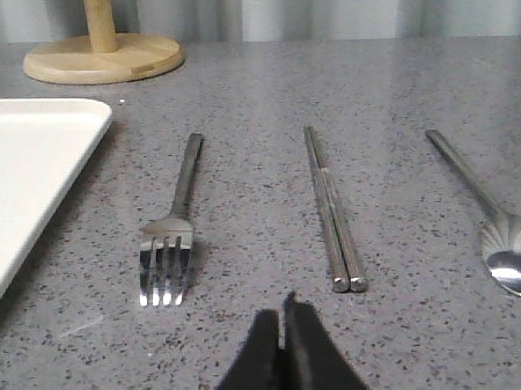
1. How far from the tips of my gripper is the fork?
roughly 15.8 cm
